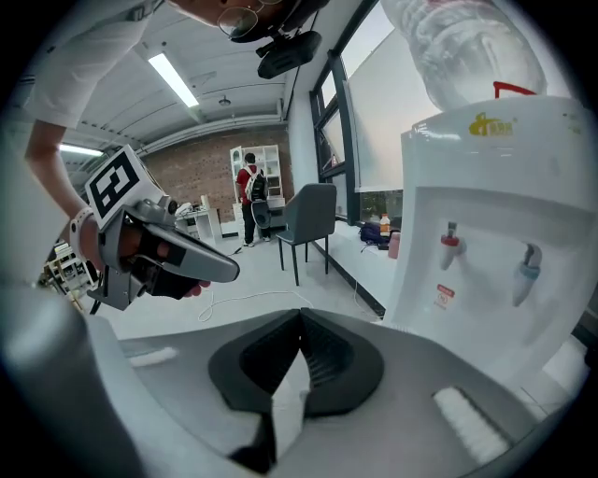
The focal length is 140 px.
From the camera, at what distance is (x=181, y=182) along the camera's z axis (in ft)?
8.83

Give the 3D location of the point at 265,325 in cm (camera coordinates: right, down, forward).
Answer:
(-2.0, 5.5, 7.8)

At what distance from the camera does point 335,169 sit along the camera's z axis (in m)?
1.67

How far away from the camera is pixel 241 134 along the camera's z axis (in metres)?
2.69

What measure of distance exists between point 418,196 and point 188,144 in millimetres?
4220

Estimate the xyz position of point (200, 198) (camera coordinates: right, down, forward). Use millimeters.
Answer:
(-2329, -926, 2905)

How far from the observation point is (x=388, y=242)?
2.851ft

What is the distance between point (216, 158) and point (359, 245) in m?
3.48

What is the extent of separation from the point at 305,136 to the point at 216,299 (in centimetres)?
257.7

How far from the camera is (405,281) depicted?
0.23 metres

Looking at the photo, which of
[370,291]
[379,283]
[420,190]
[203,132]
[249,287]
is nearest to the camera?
[420,190]

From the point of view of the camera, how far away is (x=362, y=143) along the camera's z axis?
3.793 ft

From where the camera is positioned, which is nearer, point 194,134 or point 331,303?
point 331,303

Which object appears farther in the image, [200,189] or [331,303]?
[200,189]

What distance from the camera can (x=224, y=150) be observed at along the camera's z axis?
107.06 inches

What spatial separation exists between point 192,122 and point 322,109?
281.0 cm

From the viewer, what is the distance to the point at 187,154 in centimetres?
254.4

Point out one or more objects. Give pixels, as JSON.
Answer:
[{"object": "dispenser", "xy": [495, 243]}]
